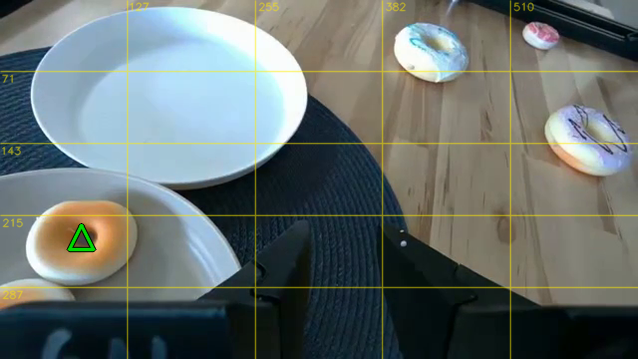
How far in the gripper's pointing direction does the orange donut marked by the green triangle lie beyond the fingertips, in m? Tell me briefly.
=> About 0.056 meters along the axis.
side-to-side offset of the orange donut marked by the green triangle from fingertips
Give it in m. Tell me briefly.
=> 0.141 meters left to line up with the orange donut marked by the green triangle.
